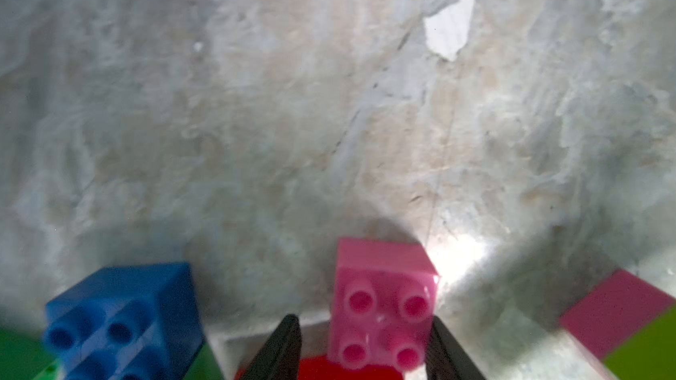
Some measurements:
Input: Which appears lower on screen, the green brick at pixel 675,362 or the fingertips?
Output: The green brick at pixel 675,362.
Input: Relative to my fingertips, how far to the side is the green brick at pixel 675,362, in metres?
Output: 0.097 metres right.
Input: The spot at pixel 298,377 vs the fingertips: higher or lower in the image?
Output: Lower.
